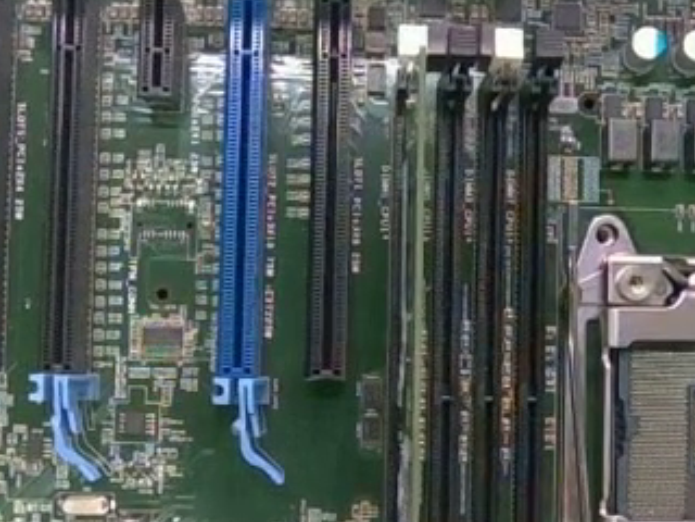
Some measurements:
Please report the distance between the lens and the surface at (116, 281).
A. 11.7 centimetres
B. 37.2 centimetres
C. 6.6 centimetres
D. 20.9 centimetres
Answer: D.
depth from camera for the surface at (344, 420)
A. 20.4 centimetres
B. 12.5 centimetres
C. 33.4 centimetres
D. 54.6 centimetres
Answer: A.
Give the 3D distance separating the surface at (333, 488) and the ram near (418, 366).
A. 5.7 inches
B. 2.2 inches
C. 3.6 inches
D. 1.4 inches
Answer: D.
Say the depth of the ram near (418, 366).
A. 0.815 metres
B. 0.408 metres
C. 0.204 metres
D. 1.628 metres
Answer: C.
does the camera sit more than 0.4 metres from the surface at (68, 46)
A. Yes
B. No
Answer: B.
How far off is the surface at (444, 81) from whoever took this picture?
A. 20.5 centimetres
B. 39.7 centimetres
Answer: A.
